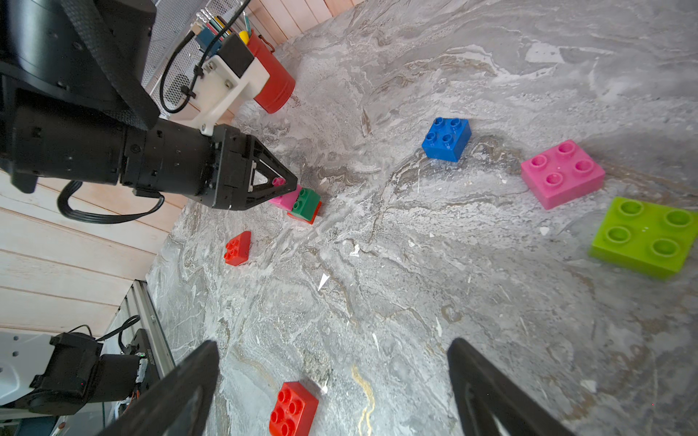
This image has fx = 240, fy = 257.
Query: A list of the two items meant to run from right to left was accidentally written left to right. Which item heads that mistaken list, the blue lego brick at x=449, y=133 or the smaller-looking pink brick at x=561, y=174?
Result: The blue lego brick.
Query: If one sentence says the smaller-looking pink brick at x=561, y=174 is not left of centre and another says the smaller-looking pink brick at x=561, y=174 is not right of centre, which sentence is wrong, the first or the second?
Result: The second.
